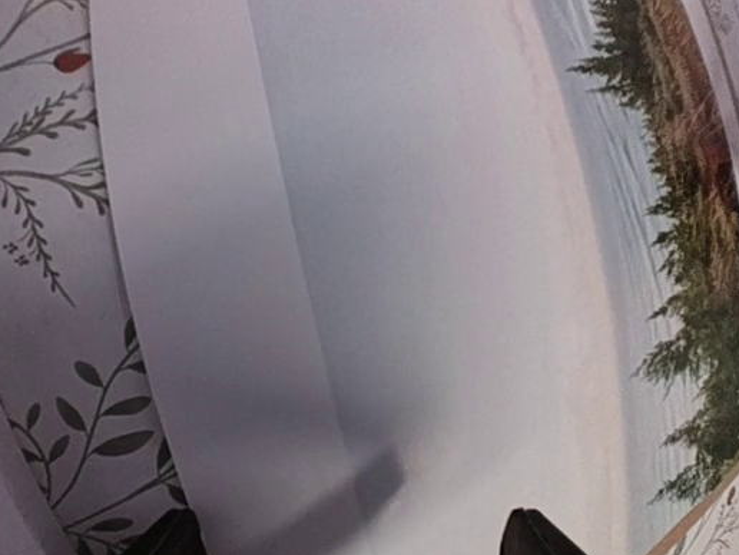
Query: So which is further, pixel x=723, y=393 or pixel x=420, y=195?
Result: pixel x=723, y=393
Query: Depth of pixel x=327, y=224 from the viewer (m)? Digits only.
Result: 0.108
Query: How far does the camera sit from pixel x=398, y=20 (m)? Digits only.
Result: 0.119
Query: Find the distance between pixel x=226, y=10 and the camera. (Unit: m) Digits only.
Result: 0.100
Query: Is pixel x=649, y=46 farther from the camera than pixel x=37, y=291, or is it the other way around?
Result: pixel x=649, y=46
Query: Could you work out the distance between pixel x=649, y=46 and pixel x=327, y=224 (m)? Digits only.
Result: 0.172
